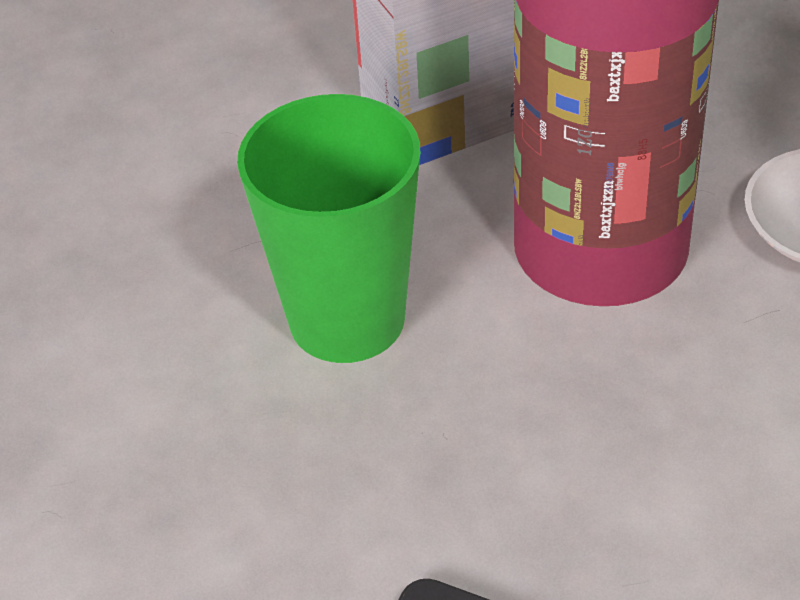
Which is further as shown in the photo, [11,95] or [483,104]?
[11,95]

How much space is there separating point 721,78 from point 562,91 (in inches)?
9.10

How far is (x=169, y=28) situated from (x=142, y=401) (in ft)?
0.941

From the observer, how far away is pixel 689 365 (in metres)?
0.740

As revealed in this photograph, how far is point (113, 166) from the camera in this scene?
856mm

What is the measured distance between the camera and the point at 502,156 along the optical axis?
846mm

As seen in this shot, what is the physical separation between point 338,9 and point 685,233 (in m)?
0.288

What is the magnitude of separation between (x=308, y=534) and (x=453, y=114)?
255 mm

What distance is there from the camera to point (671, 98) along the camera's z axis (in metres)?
0.680

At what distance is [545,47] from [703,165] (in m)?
0.193

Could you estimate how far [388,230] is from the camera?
0.687 meters

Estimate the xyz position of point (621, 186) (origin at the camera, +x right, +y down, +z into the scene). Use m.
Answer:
(0.099, -0.051, 0.710)

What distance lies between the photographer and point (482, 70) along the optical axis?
2.684 ft

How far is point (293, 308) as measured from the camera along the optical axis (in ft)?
2.398

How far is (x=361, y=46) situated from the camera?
2.723ft

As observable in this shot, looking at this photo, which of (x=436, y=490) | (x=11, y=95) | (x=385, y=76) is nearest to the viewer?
(x=436, y=490)

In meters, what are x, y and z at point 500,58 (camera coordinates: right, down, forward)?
(0.052, -0.125, 0.818)

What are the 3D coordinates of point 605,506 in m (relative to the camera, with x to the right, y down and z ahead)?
(0.089, 0.090, 0.688)

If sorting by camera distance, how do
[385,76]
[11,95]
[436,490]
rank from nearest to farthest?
[436,490] < [385,76] < [11,95]

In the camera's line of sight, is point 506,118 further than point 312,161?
Yes

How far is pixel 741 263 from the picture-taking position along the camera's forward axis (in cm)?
78.3

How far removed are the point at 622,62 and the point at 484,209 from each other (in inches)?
6.90

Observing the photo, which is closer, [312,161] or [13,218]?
[312,161]
